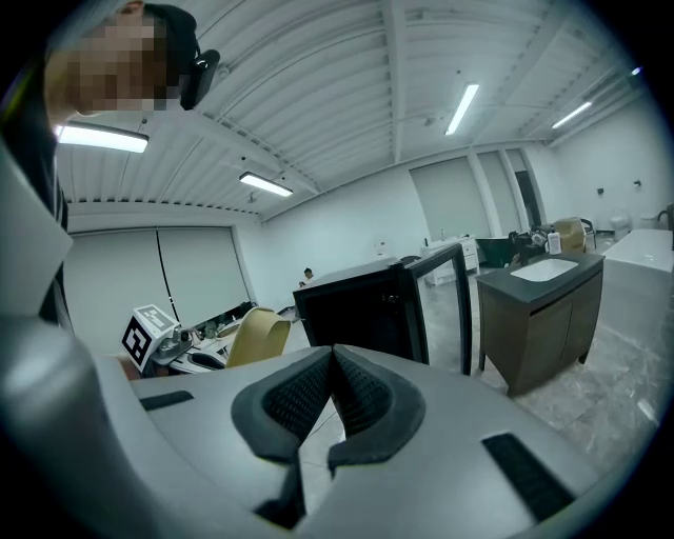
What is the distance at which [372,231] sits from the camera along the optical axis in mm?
3589

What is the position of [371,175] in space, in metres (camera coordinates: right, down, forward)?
(0.823, -2.200, 3.444)

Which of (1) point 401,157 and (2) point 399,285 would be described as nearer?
(2) point 399,285

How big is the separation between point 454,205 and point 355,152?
2.502 metres

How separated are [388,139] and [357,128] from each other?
2.625ft

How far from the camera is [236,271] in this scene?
3.541 m

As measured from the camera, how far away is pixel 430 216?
322.1cm

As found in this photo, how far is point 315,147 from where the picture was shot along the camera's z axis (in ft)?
7.582

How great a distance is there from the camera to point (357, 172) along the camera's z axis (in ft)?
11.090

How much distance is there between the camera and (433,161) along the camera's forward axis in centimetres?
301.2

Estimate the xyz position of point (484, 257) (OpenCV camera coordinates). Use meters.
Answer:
(3.309, -0.227, 2.800)

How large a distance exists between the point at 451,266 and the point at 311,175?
344.6 centimetres

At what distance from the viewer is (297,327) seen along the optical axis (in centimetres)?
307.3

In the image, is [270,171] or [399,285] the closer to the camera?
[399,285]

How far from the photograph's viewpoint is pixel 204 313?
2598 mm

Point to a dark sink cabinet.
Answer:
(536, 315)

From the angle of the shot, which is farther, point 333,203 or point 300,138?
point 333,203

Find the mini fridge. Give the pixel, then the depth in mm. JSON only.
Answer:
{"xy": [357, 311], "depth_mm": 585}

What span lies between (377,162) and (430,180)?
1296 mm
